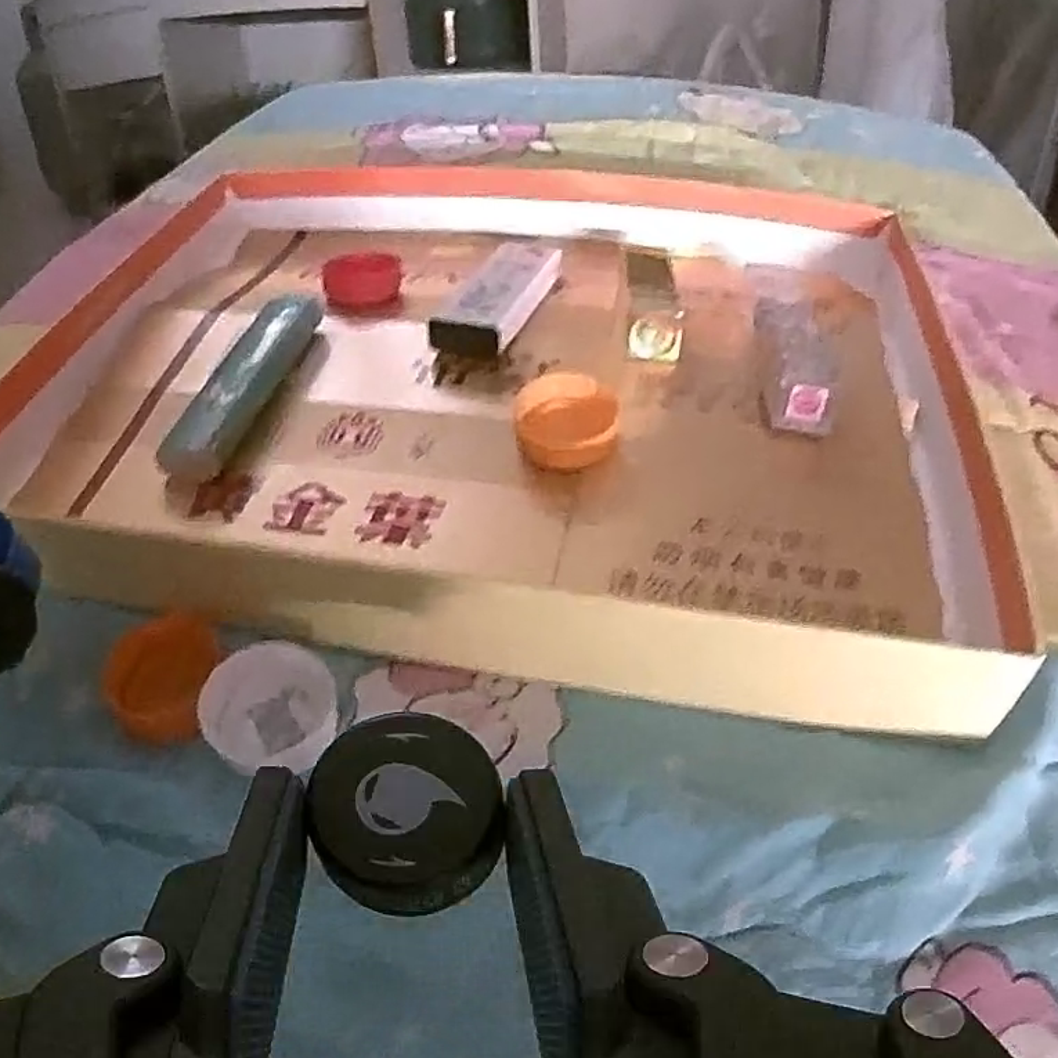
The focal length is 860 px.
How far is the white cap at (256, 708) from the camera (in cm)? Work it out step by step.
Real span ≈ 3.2 cm
Edges: (197, 708), (338, 708)
Span in the image = 338 − 197 = 141 px
Distance from the camera = focal length × real span / span in the image = 860 × 3.2 / 141 = 19.5 cm
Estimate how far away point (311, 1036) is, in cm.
14.2
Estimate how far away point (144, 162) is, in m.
1.89
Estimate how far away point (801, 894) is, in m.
0.15
